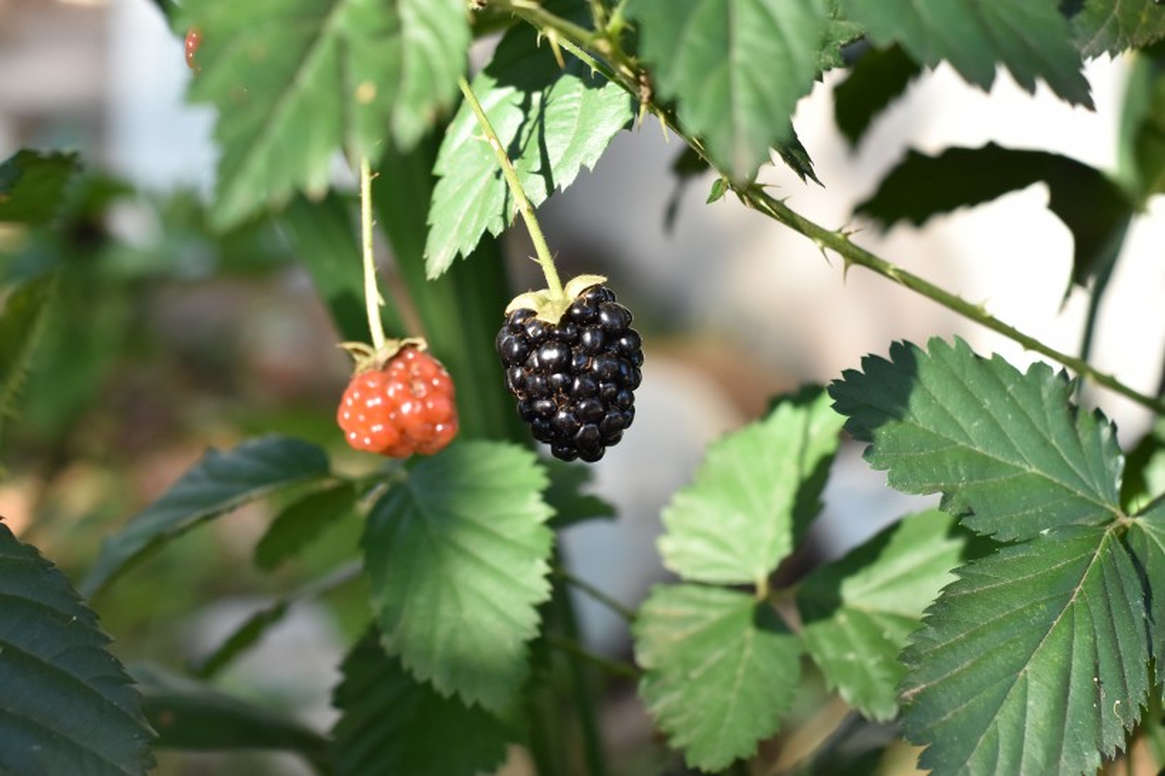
Please tell me the depth of the fruit stem located at x=517, y=194 as seen from the camera. (in cm) Use a full sentence.
Answer:
The distance between the lens and the fruit stem located at x=517, y=194 is 21.2 centimeters.
How much does the fruit stem located at x=517, y=194 measure along its longest side (cm)? Use a full sentence.
Answer:
The longest side of the fruit stem located at x=517, y=194 is approximately 2.7 centimeters.
